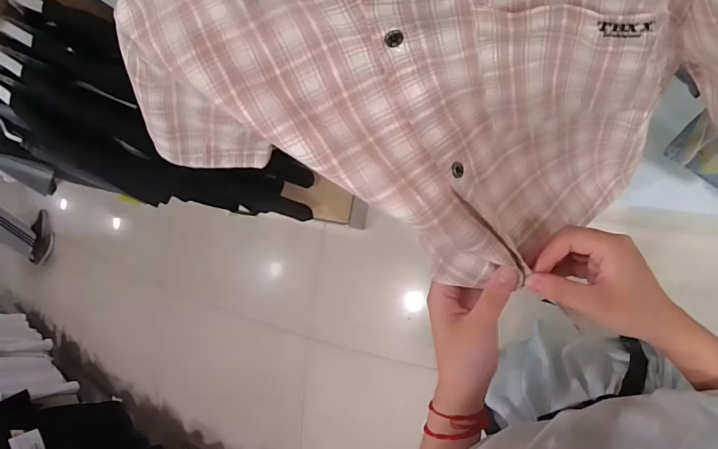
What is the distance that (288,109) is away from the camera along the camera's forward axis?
9.85 inches

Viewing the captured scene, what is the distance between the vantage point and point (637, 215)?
0.945 m

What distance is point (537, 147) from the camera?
0.328 m

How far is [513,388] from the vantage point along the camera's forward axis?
45.3cm

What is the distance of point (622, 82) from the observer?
24.4 cm

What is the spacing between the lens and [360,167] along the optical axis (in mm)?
264

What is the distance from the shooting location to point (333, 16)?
23.1 cm

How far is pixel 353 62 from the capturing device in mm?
257

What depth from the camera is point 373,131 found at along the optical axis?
27.6 cm
